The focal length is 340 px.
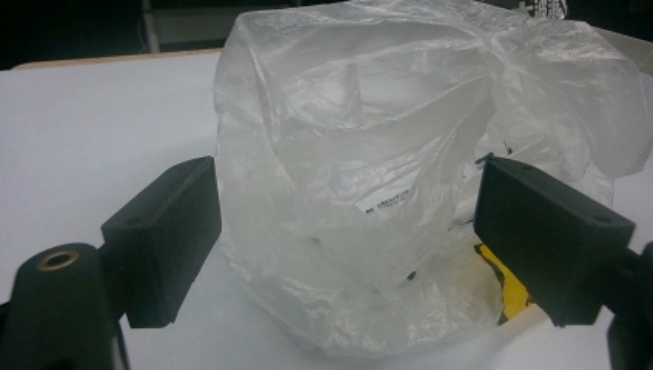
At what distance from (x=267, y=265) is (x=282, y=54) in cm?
12.2

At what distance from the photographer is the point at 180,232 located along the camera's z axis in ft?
0.251

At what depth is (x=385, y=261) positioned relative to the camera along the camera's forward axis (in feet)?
0.482

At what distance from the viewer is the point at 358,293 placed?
145 mm

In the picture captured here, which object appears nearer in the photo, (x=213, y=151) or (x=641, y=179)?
(x=213, y=151)

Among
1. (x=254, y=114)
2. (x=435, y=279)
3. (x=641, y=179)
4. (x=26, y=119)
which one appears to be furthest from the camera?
(x=641, y=179)

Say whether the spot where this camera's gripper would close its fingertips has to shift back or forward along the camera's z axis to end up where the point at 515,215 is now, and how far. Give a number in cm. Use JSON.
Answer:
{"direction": "back", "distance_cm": 2.5}

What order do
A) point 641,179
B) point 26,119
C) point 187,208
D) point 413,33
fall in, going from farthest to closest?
point 641,179, point 26,119, point 413,33, point 187,208

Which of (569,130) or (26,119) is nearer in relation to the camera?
(569,130)

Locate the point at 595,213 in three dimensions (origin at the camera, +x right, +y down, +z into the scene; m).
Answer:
(0.056, 0.006, 0.070)

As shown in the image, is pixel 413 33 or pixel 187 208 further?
pixel 413 33

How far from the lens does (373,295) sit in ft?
0.479

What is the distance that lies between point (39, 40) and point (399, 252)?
1.803 meters

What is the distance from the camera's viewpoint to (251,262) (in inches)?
5.85

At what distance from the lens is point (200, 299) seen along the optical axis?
0.175 m

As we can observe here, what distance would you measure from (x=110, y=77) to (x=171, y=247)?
366mm

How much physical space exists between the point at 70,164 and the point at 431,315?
0.260 metres

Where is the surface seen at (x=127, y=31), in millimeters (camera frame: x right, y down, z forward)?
(-900, -693, 1495)

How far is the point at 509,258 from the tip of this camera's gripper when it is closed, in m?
0.048

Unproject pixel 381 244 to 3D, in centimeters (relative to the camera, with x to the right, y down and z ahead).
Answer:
(2.4, 2.6, 14.6)

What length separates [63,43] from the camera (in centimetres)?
132.1

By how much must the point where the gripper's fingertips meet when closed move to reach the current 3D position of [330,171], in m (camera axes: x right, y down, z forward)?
(-0.008, -0.008, 0.052)

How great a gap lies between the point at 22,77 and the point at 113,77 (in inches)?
3.03

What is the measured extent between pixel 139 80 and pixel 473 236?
0.359 metres

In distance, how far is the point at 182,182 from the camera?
0.081 metres

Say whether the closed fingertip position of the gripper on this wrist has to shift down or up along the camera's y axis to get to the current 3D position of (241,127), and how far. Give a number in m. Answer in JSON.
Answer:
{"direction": "up", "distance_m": 0.034}

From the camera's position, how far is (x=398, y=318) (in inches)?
5.40
